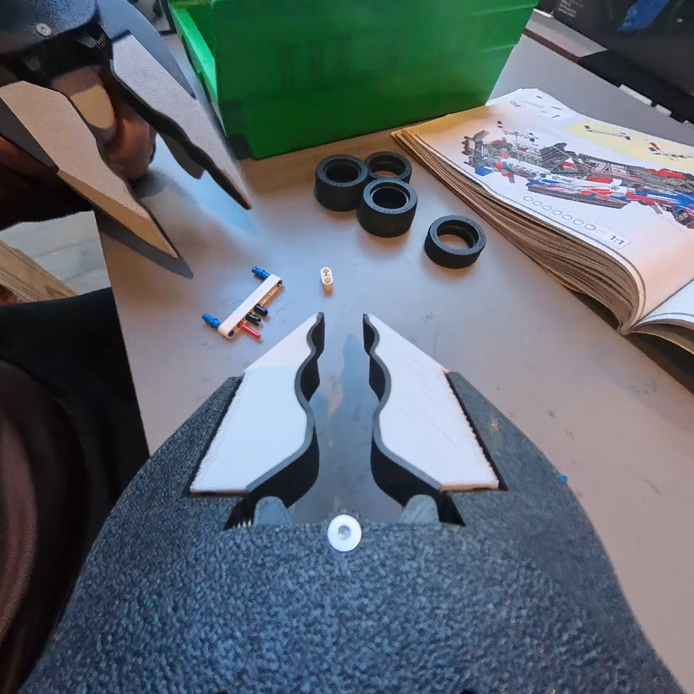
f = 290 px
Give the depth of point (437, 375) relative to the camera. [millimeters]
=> 97 millimeters
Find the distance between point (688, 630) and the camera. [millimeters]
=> 130 millimeters
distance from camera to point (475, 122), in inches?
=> 11.2 inches
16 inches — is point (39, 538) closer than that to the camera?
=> yes
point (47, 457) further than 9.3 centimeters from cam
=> yes
